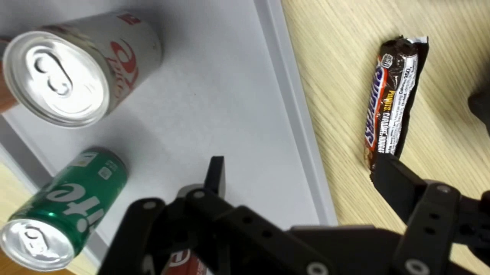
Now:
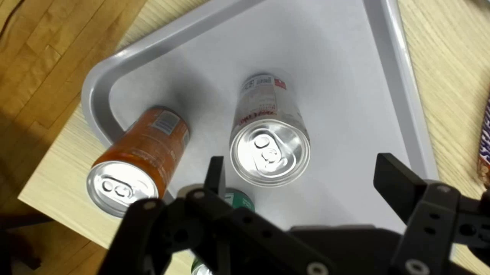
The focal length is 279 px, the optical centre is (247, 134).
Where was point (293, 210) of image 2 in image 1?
[172, 180]
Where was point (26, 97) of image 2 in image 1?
out of view
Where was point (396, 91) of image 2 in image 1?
[274, 50]
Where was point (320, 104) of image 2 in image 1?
[194, 58]
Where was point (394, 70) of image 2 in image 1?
[269, 24]
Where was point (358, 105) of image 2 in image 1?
[235, 64]
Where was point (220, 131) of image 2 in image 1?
hidden
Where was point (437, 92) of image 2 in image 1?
[321, 59]
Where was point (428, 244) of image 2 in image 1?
on the gripper
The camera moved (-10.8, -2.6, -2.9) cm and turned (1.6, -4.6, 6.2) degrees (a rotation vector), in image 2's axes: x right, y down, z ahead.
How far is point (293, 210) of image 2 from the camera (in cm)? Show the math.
Same point in image 1: (172, 180)
Lens distortion: small
Corrected for the turn = (172, 180) rotated by (-1.6, 4.6, -6.2) degrees = (201, 194)
Disparity in x = 201 − 293 = -92 px
Pixels from centre = 201 − 247 = -46 px
Depth = (focal length × move right − pixels from centre × move ahead) ÷ disparity = (279 × (-10.8) − (-46) × (-2.9)) ÷ (-92) = (-3013.2 − 133.4) ÷ (-92) = -3146.6 ÷ (-92) = 34.2 cm
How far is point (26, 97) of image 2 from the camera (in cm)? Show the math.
Same point in image 1: out of view, so can't triangulate
Depth by eye ≈ 108.8 cm
